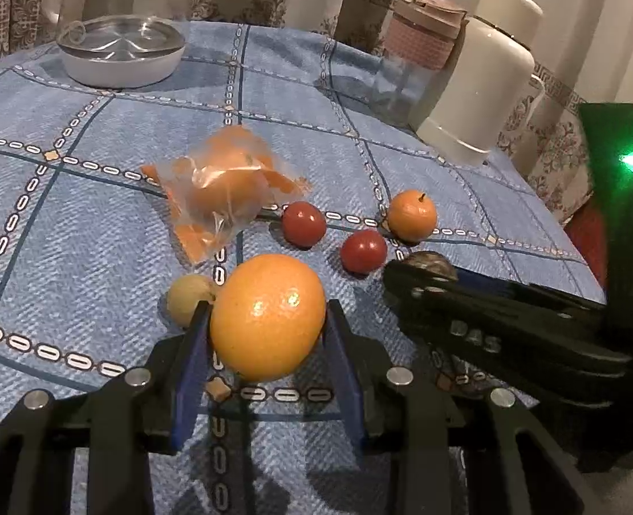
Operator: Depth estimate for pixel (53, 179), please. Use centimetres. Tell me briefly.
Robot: In camera coordinates, pixel (53, 179) has a depth of 17.3 centimeters.
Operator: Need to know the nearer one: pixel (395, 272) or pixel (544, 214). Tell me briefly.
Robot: Between pixel (544, 214) and pixel (395, 272), the nearer to the camera turns out to be pixel (395, 272).
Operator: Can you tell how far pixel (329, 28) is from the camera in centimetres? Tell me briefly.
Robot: Pixel (329, 28) has a depth from the camera of 43.4 centimeters.
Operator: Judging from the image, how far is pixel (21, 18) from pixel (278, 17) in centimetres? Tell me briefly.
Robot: Measured in 3D, the distance from pixel (21, 18) to pixel (278, 17) is 41.5 centimeters.
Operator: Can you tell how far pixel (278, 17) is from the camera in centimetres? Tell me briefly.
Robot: The distance between the lens and pixel (278, 17) is 44.1 centimeters.
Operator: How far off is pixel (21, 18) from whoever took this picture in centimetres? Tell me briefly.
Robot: The distance from the camera to pixel (21, 18) is 28.8 centimeters.
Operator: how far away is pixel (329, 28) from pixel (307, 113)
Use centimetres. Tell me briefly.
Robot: The straight-line distance between pixel (307, 113) and pixel (329, 28) is 19.7 centimeters.
